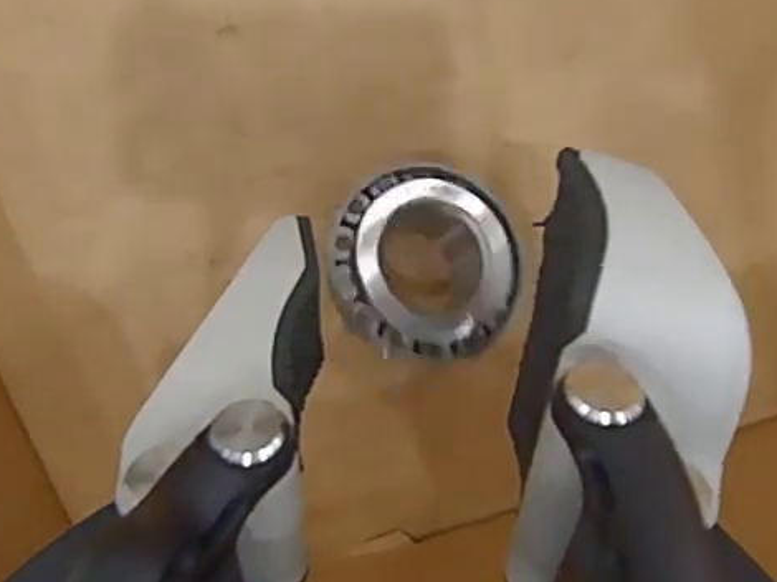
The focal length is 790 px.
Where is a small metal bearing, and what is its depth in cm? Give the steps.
Position in the image: (362, 267)
Endpoints: (425, 166), (425, 359)
Span in the image = 359 - 166 = 193 px
Actual span: about 3.7 cm
Distance = focal length * actual span / span in the image = 790 * 3.7 / 193 = 15.1 cm
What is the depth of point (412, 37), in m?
0.151
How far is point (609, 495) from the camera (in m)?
0.077
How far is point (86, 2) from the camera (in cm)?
15.2
